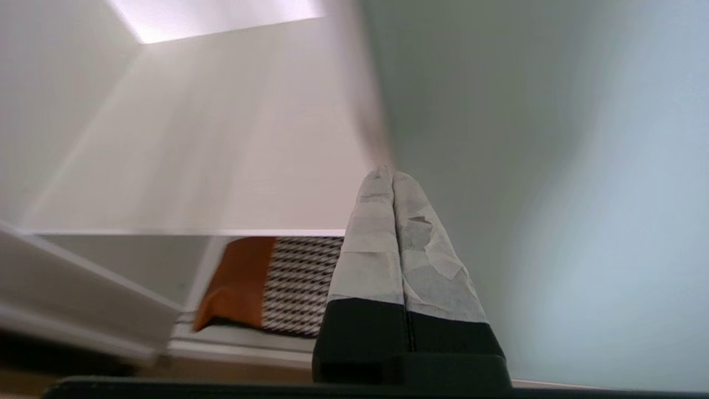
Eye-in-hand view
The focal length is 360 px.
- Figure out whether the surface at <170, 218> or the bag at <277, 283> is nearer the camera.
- the surface at <170, 218>
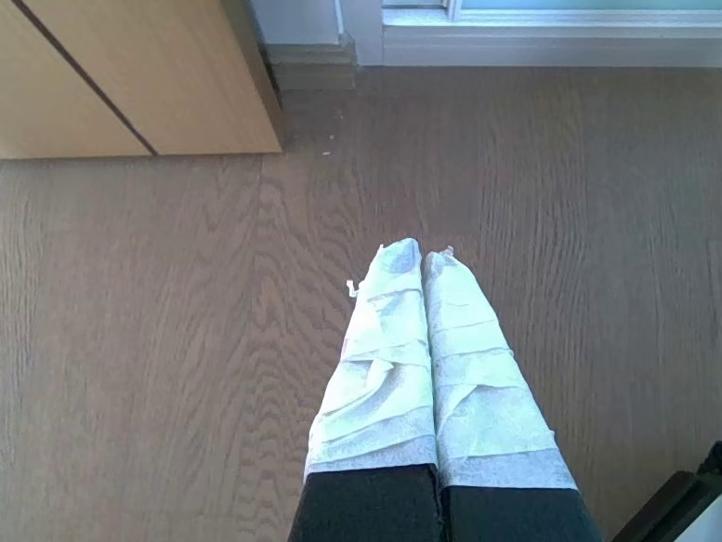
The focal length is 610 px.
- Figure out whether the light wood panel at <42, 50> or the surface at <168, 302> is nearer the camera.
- the light wood panel at <42, 50>
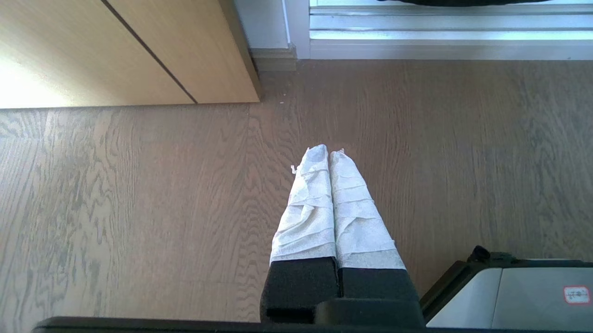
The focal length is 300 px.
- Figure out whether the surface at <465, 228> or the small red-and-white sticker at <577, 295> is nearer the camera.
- the small red-and-white sticker at <577, 295>
